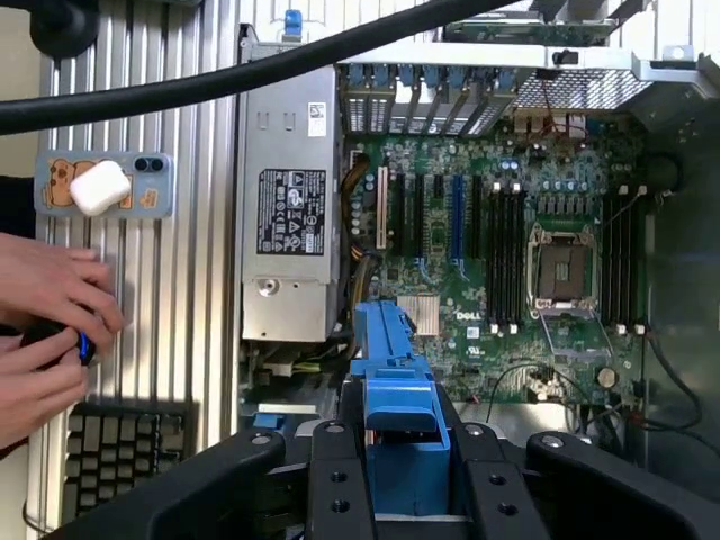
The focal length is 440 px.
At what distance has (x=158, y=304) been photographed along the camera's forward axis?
0.503 m

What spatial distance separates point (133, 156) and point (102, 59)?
0.392ft

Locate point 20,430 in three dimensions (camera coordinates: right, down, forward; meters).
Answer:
(-0.316, 0.145, 0.408)

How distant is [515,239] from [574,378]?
0.165 metres

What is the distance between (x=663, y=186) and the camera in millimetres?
454

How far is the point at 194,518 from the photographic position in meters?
0.083

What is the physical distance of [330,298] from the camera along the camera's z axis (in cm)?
35.2

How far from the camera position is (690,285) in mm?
414

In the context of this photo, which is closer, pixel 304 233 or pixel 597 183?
pixel 304 233

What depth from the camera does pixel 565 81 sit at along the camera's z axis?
14.14 inches

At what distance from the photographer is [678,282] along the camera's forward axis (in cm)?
43.1

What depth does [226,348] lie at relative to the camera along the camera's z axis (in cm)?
49.7

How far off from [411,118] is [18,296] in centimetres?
41.9

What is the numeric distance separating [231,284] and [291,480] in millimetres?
416

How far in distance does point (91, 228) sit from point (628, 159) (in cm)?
60.5

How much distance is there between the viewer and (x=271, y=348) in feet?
1.266

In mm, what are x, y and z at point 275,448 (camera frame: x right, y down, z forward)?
(-19, 39, 99)

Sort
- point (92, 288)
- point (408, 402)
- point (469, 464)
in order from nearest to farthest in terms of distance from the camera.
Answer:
point (469, 464) < point (408, 402) < point (92, 288)

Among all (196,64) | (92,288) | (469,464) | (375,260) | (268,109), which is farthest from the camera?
(196,64)

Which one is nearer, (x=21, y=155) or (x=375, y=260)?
(x=375, y=260)

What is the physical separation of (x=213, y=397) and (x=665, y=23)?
668 mm

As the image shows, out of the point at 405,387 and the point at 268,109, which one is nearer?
the point at 405,387

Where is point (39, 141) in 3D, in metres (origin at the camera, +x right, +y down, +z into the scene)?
(-0.367, -0.153, 0.502)
